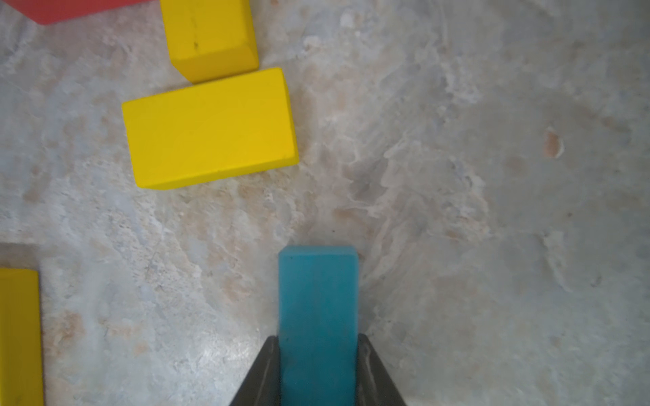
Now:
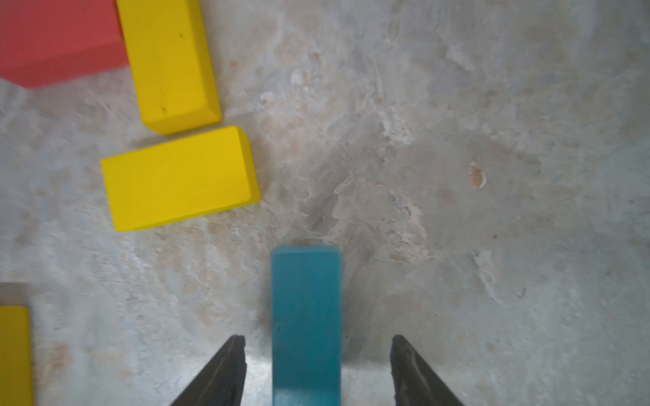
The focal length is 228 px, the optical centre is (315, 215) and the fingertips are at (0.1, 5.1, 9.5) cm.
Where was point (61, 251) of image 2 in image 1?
[73, 210]
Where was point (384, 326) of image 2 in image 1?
[433, 311]
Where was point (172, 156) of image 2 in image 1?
[204, 100]
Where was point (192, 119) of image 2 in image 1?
[226, 61]
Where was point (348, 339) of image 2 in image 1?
[392, 323]
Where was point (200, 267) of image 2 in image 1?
[228, 235]
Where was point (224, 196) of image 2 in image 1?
[263, 150]
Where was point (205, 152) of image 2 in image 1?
[243, 97]
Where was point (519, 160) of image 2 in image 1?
[605, 127]
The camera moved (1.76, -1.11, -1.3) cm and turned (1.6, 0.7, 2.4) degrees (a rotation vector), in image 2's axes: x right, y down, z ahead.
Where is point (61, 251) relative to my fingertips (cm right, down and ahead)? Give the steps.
In image 1: (73, 210)
Lens distortion: small, but non-square pixels can throw off triangulation
Depth by eye: about 11.4 cm
Right of the camera: about -12.7 cm
Down from the camera: about 1.6 cm
From the fingertips = (right, down, depth) - fingertips = (-12.7, 1.6, 11.4) - (0.1, 5.1, 9.5) = (-12.8, -3.5, 1.9) cm
Between the fingers? no
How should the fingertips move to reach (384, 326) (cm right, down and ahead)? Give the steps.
In image 1: (433, 311)
Lens distortion: small
Without the rotation = (433, 311) rotated by (-1.6, -0.7, -2.4) degrees = (435, 313)
Shift in x = 435 - 384 = 51 px
Pixels from centre = 435 - 315 = 120 px
Depth = (focal length * move right - pixels from centre * move ahead) / shift = (228 * 1.76 - 120 * (-1.3)) / 51 = (401.28 - (-156)) / 51 = 557.28 / 51 = 10.9 cm
Right of the camera: about 3.3 cm
Down from the camera: about 4.9 cm
From the fingertips = (right, down, depth) - fingertips = (3.3, 4.9, 10.9) - (0.1, 5.1, 9.5) = (3.2, -0.2, 1.4) cm
Between the fingers? maybe
